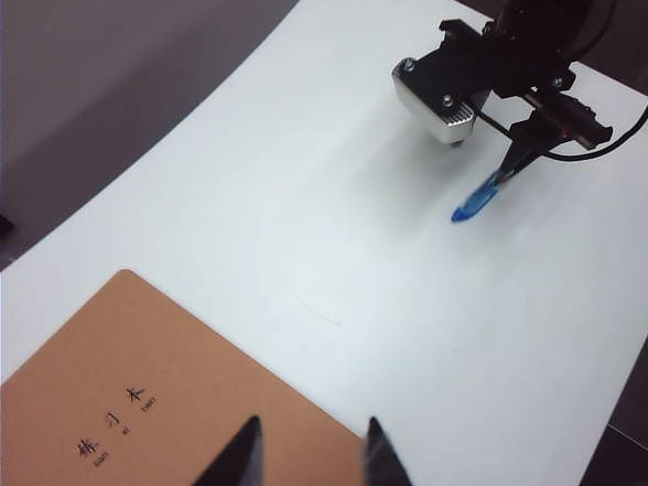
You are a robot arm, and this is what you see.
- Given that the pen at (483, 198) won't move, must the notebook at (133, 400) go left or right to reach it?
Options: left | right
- right
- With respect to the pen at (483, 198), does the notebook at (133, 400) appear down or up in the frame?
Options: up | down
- down
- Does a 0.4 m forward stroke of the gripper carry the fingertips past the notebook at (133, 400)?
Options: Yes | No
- Yes
